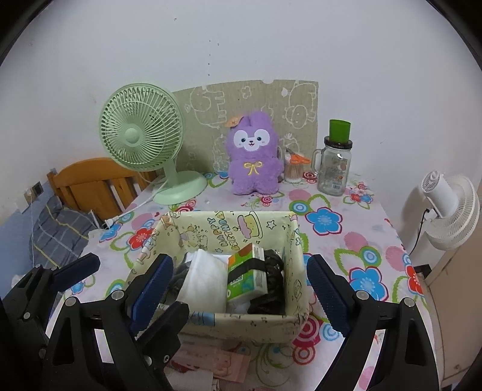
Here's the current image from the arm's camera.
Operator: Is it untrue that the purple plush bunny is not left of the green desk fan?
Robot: no
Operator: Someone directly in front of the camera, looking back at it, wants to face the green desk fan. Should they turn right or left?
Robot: right
